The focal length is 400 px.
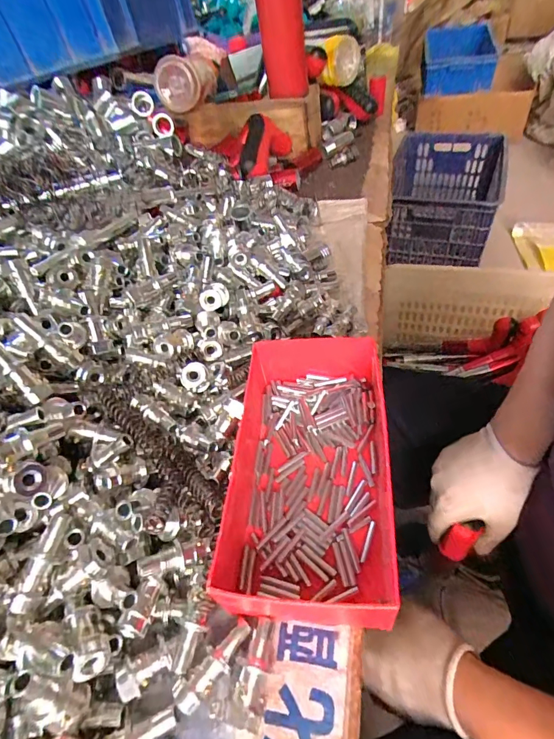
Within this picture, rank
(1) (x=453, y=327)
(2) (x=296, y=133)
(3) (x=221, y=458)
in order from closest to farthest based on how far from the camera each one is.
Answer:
(3) (x=221, y=458)
(2) (x=296, y=133)
(1) (x=453, y=327)

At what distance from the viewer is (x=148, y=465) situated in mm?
294

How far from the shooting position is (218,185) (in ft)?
1.66

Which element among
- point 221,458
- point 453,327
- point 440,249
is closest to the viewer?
point 221,458

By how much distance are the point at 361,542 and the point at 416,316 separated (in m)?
0.85

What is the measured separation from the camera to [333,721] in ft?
0.71

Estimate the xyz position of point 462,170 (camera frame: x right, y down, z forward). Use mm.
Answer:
(707, -760, 1535)

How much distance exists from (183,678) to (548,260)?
1.62 m

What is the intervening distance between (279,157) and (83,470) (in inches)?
22.61

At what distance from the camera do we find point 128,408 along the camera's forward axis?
0.32m

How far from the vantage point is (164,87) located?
59.1 cm

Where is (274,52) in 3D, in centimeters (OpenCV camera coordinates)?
(-0.4, -56.1, 71.1)

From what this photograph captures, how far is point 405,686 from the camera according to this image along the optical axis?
33.1cm

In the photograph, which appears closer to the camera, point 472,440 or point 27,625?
point 27,625

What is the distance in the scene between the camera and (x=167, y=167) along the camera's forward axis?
1.914ft

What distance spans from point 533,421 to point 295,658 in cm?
29.1

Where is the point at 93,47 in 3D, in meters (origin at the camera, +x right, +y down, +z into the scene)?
(-0.273, -0.480, 0.599)

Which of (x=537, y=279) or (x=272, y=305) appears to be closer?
(x=272, y=305)

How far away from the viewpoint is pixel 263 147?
0.62 m

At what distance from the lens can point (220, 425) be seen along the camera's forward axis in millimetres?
310

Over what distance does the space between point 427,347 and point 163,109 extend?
0.77 meters

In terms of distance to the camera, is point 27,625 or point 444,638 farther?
point 444,638

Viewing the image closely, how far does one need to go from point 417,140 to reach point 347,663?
5.775 ft
